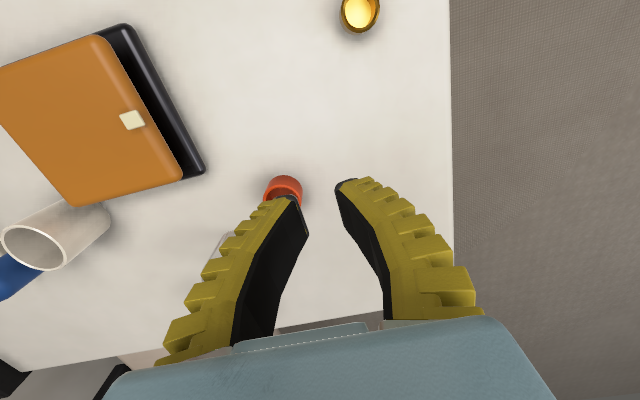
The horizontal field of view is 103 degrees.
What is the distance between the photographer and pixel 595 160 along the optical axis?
1118 millimetres

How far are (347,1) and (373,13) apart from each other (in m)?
0.028

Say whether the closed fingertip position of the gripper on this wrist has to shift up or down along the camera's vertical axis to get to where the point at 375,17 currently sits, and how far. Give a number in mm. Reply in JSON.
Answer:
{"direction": "up", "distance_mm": 177}

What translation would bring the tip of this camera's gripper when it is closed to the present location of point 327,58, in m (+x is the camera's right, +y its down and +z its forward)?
(0.008, -0.161, 0.135)

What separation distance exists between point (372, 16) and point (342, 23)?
0.095 ft

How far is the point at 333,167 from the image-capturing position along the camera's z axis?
0.336 meters

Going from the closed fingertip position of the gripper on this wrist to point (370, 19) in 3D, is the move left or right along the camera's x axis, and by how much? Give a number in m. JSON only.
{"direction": "right", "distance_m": 0.049}

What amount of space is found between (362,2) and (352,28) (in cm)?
3.6

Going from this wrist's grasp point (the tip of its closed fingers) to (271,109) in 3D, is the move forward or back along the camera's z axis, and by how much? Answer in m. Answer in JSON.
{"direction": "forward", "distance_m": 0.161}

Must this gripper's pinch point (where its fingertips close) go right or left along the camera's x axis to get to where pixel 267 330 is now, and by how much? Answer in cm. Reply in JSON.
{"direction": "left", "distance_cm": 2.0}

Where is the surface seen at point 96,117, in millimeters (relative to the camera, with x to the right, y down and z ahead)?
(-223, -82, 254)

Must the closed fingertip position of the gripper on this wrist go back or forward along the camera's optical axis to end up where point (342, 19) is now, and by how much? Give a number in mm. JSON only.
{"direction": "forward", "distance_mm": 97}

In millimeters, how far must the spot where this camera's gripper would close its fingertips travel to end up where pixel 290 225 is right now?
21

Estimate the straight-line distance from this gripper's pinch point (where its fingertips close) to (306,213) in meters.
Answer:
0.232

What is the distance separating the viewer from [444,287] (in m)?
0.063

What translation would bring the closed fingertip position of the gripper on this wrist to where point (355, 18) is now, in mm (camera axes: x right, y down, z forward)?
(35, -190, 116)

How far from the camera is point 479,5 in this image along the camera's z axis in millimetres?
855

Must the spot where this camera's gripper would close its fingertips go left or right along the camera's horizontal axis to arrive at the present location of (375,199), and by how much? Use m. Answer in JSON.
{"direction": "right", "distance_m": 0.023}

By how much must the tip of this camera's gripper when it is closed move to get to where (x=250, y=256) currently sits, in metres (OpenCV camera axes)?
(-0.028, 0.015, -0.041)

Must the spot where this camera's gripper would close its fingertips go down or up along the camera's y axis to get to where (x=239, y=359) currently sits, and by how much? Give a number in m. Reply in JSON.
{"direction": "down", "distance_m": 0.024}
